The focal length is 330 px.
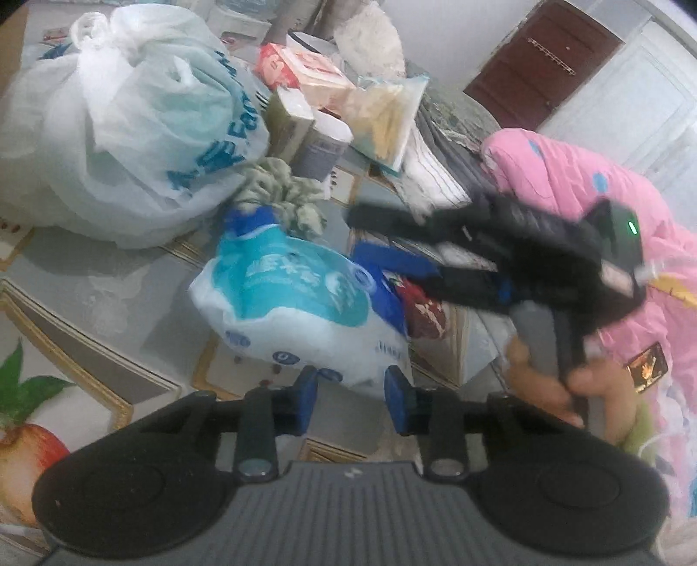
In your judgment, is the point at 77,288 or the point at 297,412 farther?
the point at 77,288

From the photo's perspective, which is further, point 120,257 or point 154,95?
point 120,257

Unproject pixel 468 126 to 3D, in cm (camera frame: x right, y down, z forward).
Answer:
(26.3, -38.5, 62.7)

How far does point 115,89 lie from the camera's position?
0.104 metres

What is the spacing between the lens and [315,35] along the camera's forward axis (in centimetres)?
136.4

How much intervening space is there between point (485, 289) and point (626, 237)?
0.377 feet

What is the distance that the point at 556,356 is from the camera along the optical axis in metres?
0.171

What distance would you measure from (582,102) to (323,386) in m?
2.816

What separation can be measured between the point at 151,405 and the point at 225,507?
112mm

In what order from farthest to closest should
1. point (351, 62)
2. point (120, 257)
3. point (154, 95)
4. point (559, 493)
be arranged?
1. point (351, 62)
2. point (120, 257)
3. point (154, 95)
4. point (559, 493)

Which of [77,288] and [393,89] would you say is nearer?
[77,288]

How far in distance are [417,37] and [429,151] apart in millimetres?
2123

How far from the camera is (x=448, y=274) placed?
0.221 metres

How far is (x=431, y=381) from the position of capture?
0.785ft

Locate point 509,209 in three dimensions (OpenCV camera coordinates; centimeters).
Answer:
(7.6, -4.2, 14.0)

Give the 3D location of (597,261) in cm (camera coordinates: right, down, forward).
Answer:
(13.2, -1.9, 13.8)

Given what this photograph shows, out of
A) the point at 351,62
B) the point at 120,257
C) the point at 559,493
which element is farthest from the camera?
the point at 351,62

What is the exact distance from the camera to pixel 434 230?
165mm

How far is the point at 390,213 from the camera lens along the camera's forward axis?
0.176 meters

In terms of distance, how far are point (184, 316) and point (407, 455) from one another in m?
0.160

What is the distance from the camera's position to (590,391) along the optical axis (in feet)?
0.489

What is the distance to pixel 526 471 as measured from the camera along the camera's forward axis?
0.054 meters

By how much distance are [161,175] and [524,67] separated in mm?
2999
